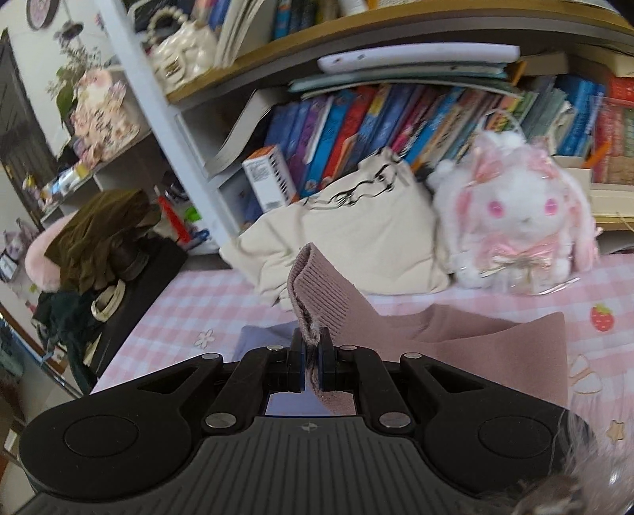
Give me the difference in range between pixel x=216, y=172 and pixel x=401, y=325, the first being farther. (in cm) Round it. Just the number.
Answer:
14
Find the distance between pixel x=402, y=291 and the camera. (in cm) Round it. Just the number.
Answer:
35
camera to pixel x=522, y=316 distance pls
(in cm) Round it. Just the number.
Answer:
26
Is pixel x=466, y=317 nearer the camera than pixel x=177, y=383, or is it the reverse?
Answer:
pixel x=177, y=383
